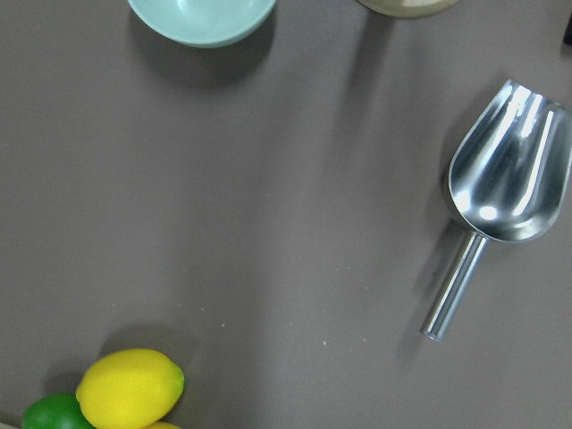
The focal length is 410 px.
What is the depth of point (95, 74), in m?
0.386
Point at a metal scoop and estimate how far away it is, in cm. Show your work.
Position in the image: (509, 170)
Edge pixels: (429, 337), (548, 99)
Apparent size = √((548 − 429)² + (337 − 99)²) = 266 px
Actual size ≈ 22.9 cm
Distance = focal length × actual size / apparent size = 410 × 22.9 / 266 = 35.3 cm
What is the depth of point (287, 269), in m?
0.387
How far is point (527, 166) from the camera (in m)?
0.352
